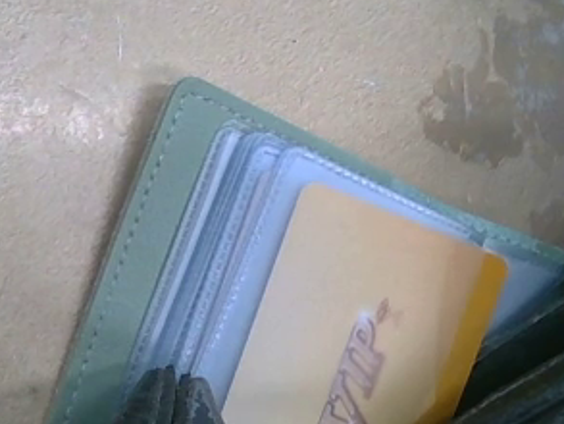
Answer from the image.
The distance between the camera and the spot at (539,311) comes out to one hundred seventy-six millimetres.
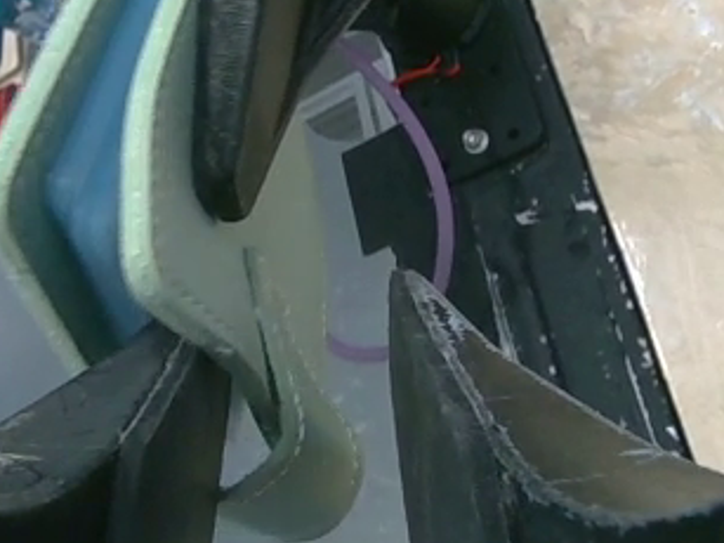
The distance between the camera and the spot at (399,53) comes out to five hundred nine millimetres.
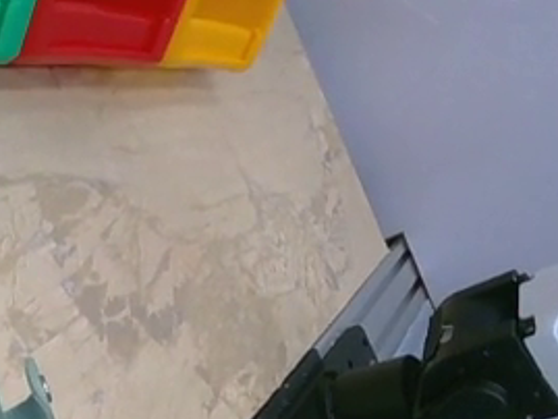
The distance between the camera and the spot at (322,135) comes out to seven hundred thirty-nine millimetres.
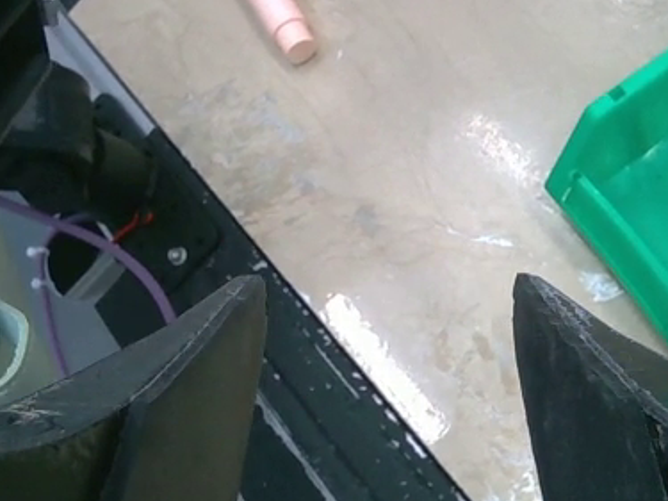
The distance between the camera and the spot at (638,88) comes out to three hundred thirty-two millimetres.
